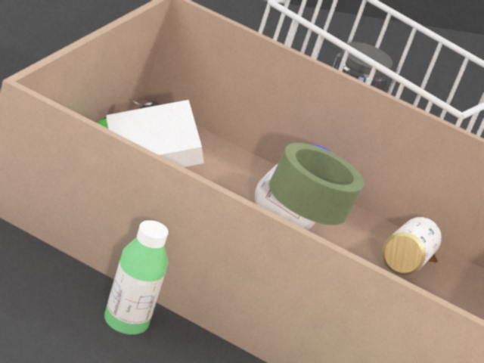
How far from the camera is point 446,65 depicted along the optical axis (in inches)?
84.99

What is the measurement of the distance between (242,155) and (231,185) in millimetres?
88

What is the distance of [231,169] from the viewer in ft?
5.368

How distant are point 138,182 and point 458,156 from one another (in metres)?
0.473

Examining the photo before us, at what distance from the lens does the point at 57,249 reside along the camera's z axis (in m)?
1.383

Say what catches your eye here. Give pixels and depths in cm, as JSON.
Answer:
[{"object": "can", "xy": [411, 246], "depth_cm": 144.3}, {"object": "bottle", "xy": [138, 280], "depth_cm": 125.6}]

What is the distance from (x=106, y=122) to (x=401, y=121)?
0.384m

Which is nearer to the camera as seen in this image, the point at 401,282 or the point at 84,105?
the point at 401,282

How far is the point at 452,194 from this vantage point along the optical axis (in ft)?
5.201

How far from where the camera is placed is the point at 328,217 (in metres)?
1.406

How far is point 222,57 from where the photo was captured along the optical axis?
64.96 inches

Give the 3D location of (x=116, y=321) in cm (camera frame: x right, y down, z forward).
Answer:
(-13.5, 14.9, 128.9)

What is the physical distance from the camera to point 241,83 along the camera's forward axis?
5.425ft

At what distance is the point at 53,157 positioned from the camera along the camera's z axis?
1.336 meters

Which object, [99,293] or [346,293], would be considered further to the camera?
[99,293]

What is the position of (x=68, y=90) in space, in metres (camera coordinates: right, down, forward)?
(-0.212, -0.111, 1.472)

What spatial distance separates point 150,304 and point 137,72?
0.470 m
